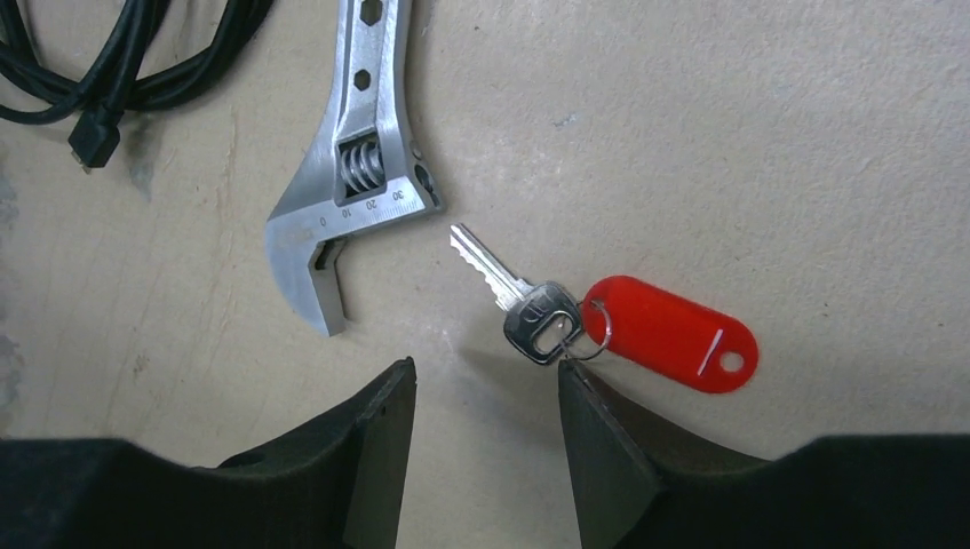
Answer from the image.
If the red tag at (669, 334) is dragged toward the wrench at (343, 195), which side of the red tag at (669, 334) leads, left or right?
left
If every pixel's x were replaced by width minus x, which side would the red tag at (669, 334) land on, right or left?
left
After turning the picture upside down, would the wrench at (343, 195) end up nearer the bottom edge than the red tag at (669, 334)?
yes
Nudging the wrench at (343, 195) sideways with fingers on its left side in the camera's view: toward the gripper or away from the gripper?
toward the gripper
